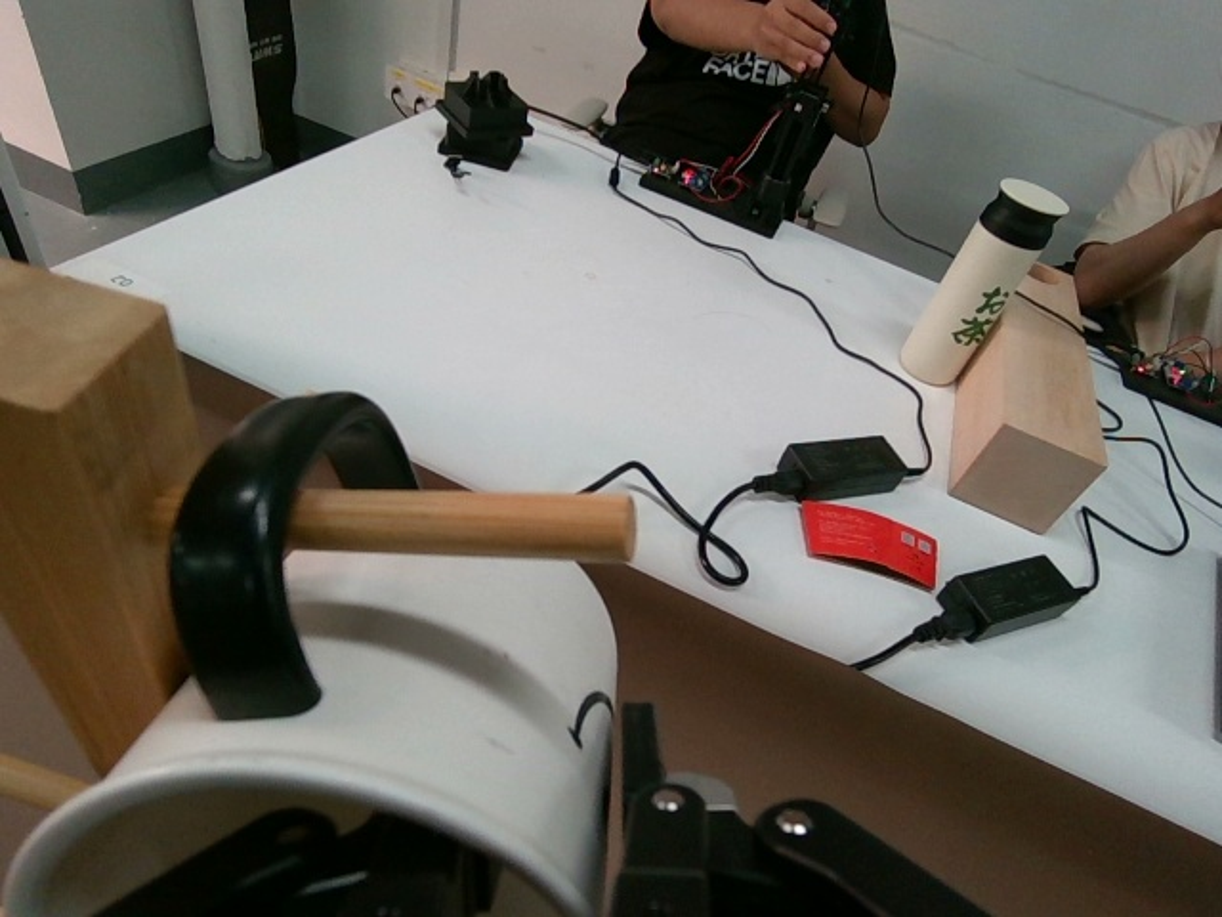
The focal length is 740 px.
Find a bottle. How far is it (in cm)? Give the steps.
Position in the image: (984, 277)
Edge pixels: (950, 265), (1007, 300)
Size in pixels = √((1007 − 950)² + (300 − 265)²) = 67 px
Real size ≈ 6.7 cm
Depth = focal length × real size / size in pixels = 740 × 6.7 / 67 = 74.0 cm
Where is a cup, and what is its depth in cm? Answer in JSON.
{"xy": [421, 707], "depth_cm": 11.7}
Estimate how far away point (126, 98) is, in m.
1.77
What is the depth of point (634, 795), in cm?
12.1
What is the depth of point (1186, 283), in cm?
131.2
